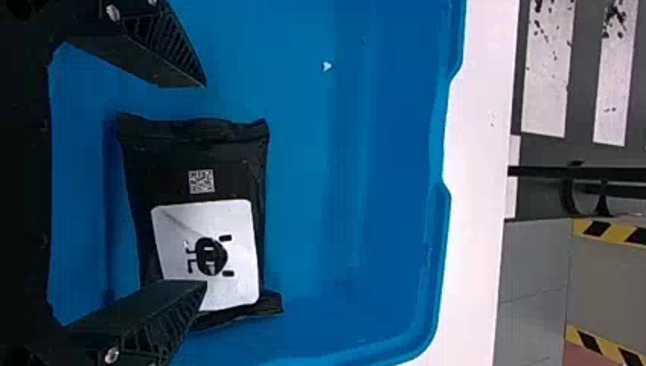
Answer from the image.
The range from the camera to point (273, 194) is 25 centimeters.
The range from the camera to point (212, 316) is 21 centimeters.
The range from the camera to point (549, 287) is 180 centimeters.
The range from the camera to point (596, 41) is 191 centimeters.
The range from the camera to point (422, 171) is 24 centimeters.
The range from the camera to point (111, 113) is 20 centimeters.
